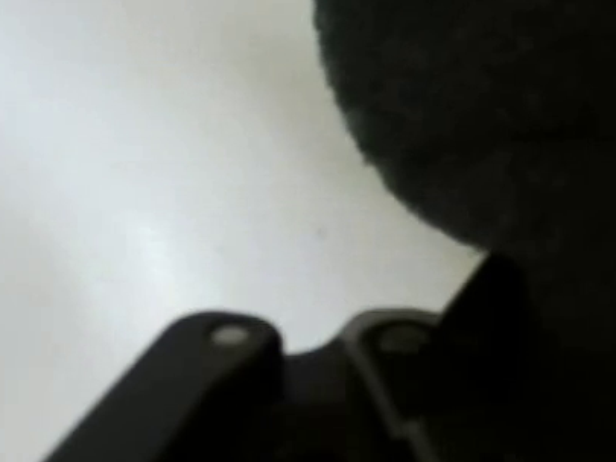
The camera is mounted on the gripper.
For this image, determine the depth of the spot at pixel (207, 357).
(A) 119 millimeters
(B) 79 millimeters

(A)

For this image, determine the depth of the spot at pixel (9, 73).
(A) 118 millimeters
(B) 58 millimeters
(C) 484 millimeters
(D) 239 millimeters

(D)

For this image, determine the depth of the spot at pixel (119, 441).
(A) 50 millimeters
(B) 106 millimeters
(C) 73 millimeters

(B)

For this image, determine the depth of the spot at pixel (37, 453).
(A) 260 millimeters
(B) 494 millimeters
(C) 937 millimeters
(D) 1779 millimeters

(A)

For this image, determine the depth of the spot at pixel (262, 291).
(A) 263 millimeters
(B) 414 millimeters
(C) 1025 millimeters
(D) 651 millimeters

(A)

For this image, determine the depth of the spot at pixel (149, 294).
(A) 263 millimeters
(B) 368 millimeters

(A)

